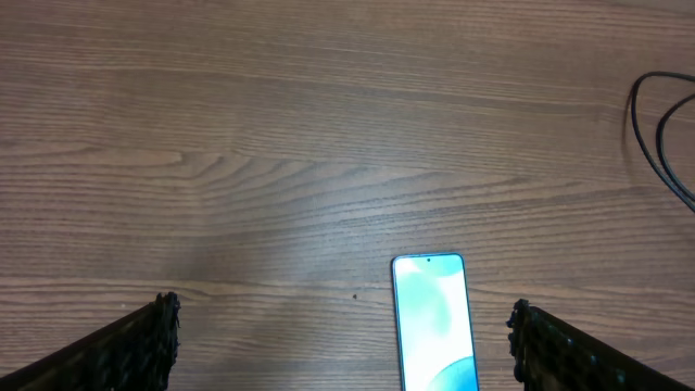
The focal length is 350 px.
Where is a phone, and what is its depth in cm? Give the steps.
Pixel: (430, 292)
Opposite edges: (397, 326), (469, 320)
Span in pixels = √((469 - 397)² + (326 - 320)²) = 72 px
Actual span ≈ 7.3 cm
Distance from the camera = focal length × actual span / span in pixels = 350 × 7.3 / 72 = 35.5 cm
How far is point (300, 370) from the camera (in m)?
0.324
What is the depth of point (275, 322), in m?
0.330
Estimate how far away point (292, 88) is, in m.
0.379
